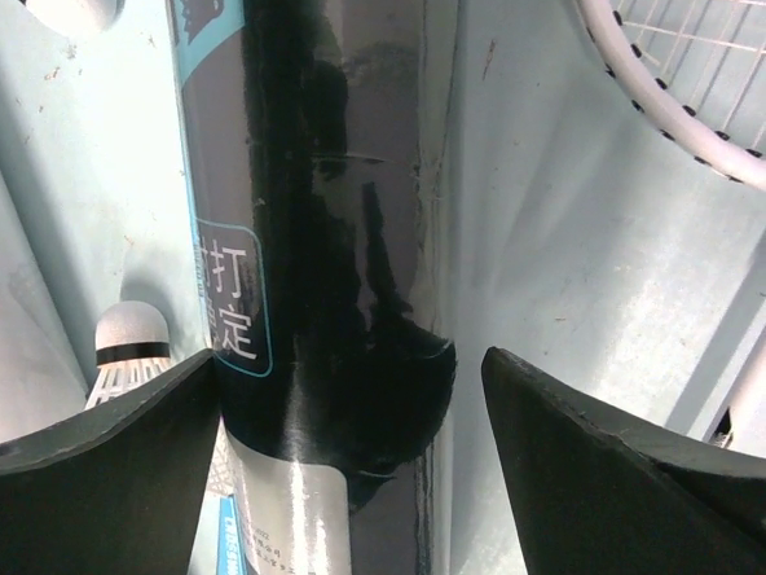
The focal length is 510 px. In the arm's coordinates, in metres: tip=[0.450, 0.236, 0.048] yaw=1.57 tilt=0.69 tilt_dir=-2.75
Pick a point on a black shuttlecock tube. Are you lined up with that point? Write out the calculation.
Black shuttlecock tube: pixel (316, 88)
Going straight down, the gripper lands at: (353, 356)
Gap right in the image ≈ 0.006 m, ignoring height (the point only appears left of the landing spot because of the viewpoint)
Gap up in the image ≈ 0.069 m
Image right, in the arm's axes = (cos(yaw), sin(yaw)) = (cos(1.57), sin(1.57)) = (0.001, 1.000)
Image up, in the arm's axes = (-sin(yaw), cos(yaw)) = (-1.000, 0.001)
Move = gap right × image right + gap up × image up = 0.006 × (0.001, 1.000) + 0.069 × (-1.000, 0.001) = (-0.069, 0.006) m
Goal = tip + move = (0.450, 0.236) + (-0.069, 0.006) = (0.381, 0.242) m
Length of the move = √((-0.069)² + 0.006²) = 0.069 m
Lined up (within 0.02 m)? 0.069 ≥ 0.02, so no
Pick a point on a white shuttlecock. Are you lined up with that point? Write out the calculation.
White shuttlecock: pixel (132, 332)
Going straight down, the gripper lands at: (353, 356)
Gap right in the image ≈ -0.089 m
Gap up in the image ≈ -0.004 m
Image right, in the arm's axes = (cos(yaw), sin(yaw)) = (cos(1.57), sin(1.57)) = (0.001, 1.000)
Image up, in the arm's axes = (-sin(yaw), cos(yaw)) = (-1.000, 0.001)
Move = gap right × image right + gap up × image up = -0.089 × (0.001, 1.000) + (-0.004) × (-1.000, 0.001) = (0.004, -0.089) m
Goal = tip + move = (0.450, 0.236) + (0.004, -0.089) = (0.454, 0.147) m
Length of the move = √(0.004² + (-0.089)²) = 0.089 m
Lined up (within 0.02 m)? 0.089 ≥ 0.02, so no
